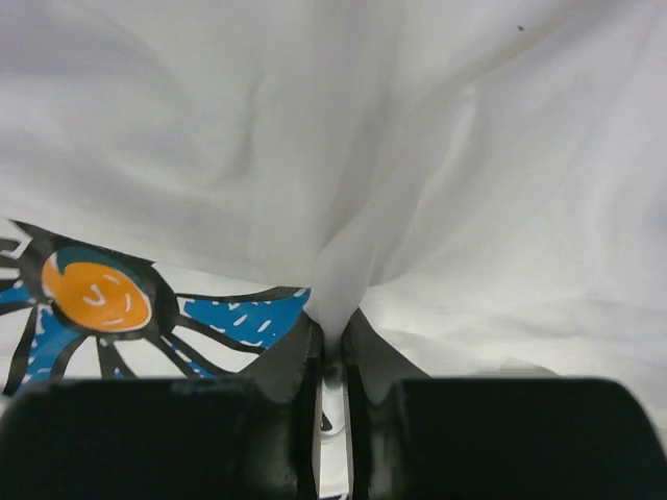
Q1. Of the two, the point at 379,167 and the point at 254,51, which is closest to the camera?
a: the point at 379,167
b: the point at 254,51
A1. b

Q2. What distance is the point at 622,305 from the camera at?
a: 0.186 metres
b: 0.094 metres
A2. a

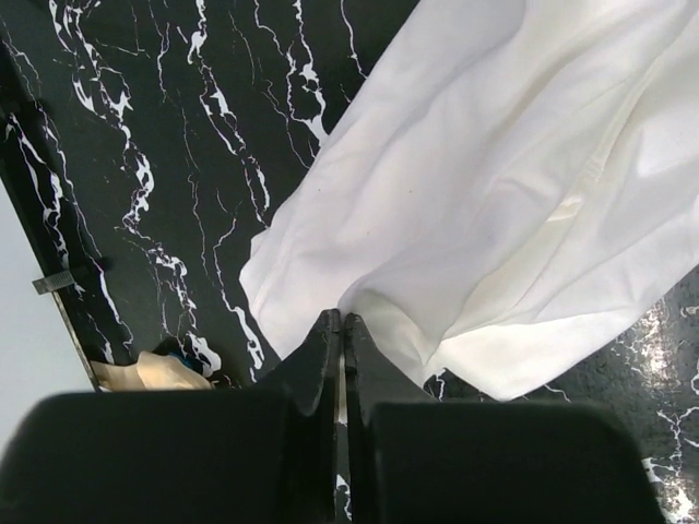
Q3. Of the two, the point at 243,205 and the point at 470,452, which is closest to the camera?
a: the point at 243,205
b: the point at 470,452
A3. b

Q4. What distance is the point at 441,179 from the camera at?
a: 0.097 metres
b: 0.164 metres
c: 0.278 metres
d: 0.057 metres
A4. b

